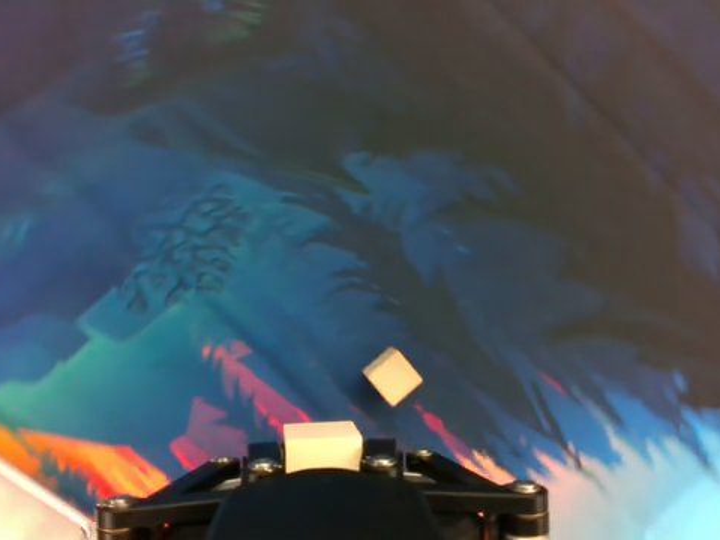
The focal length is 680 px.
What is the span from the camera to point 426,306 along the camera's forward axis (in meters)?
0.358

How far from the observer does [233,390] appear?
1.129 feet

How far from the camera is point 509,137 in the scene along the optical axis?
366 millimetres

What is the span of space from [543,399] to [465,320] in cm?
6.0

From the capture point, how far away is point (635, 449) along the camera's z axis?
37.1cm

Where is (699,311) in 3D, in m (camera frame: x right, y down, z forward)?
(0.183, 0.022, 0.377)

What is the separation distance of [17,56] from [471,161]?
0.779 ft

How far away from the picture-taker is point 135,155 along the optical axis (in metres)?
0.340

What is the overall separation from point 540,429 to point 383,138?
0.175 metres

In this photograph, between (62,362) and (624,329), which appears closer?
(62,362)

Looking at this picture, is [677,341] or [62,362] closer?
[62,362]

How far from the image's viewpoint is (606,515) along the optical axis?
1.207 feet

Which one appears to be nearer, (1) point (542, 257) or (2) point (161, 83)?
(2) point (161, 83)

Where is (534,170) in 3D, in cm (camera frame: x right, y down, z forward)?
(9.3, -5.3, 36.7)

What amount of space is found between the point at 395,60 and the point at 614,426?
22.6cm

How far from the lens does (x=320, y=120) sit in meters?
0.353

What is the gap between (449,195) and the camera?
1.185 feet

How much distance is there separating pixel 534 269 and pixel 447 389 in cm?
7.9

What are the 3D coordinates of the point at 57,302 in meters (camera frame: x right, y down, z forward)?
(-0.152, 0.016, 0.334)

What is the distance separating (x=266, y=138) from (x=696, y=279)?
0.243 metres

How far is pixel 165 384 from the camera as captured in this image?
1.115ft
